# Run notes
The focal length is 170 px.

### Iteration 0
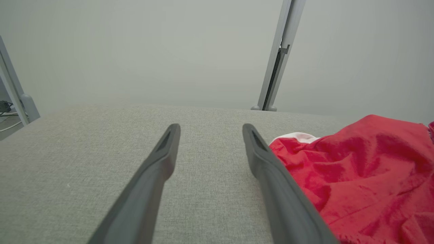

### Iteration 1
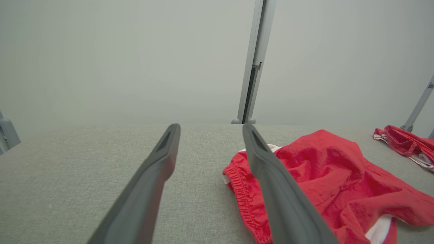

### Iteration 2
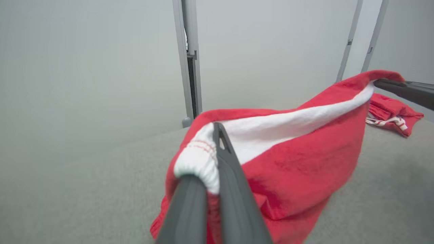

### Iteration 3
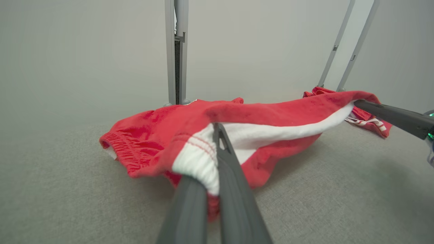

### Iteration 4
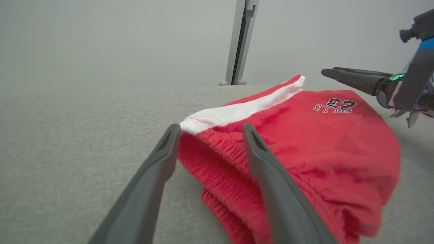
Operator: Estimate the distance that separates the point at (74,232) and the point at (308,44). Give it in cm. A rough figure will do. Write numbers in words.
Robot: eighty-six centimetres
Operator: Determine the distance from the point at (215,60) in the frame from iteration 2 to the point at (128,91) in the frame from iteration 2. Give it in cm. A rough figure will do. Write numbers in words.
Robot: thirty-seven centimetres
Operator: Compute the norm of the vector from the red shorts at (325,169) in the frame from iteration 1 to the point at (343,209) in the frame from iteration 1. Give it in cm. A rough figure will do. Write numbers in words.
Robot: six centimetres
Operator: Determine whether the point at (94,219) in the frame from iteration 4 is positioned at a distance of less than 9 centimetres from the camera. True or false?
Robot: false
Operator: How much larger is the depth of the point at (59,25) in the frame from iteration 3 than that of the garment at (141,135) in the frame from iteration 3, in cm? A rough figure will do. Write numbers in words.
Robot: twenty-two centimetres
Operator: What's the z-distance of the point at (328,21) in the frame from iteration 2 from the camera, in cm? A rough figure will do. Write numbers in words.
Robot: eighty-three centimetres
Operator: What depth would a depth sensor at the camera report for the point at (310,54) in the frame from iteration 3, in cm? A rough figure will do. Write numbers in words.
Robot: ninety-four centimetres
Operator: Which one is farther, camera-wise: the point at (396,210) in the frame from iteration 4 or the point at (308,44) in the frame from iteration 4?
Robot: the point at (308,44) in the frame from iteration 4
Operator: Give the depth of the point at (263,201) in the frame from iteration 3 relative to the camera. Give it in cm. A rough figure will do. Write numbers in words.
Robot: nineteen centimetres
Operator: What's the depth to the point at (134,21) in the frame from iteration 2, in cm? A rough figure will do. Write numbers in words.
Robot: fifty-one centimetres
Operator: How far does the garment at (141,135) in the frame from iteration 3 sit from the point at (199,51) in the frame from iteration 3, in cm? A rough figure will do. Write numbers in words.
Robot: fifty-six centimetres
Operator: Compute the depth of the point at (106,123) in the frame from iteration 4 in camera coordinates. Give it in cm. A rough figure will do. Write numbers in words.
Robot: twenty-one centimetres
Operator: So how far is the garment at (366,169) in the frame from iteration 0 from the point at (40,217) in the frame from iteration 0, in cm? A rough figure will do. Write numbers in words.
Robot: thirty-seven centimetres
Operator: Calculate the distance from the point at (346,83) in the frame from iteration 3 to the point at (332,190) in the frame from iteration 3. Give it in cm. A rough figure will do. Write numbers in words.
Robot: one hundred twenty centimetres
